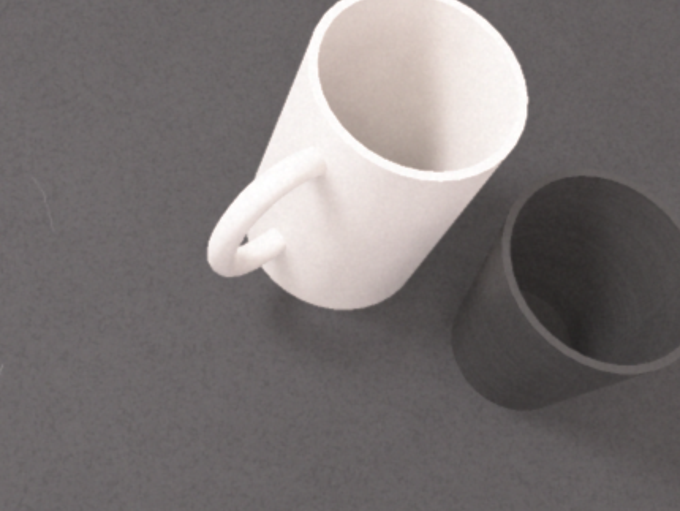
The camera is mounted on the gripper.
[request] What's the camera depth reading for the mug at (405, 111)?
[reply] 43.4 centimetres.
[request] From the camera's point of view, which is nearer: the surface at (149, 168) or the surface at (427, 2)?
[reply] The surface at (427, 2).
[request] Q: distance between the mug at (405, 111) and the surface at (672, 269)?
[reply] 11.8 centimetres.
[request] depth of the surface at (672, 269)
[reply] 40.5 centimetres.
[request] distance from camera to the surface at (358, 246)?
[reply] 38.9 centimetres.
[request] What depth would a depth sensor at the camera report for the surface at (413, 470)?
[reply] 42.0 centimetres.
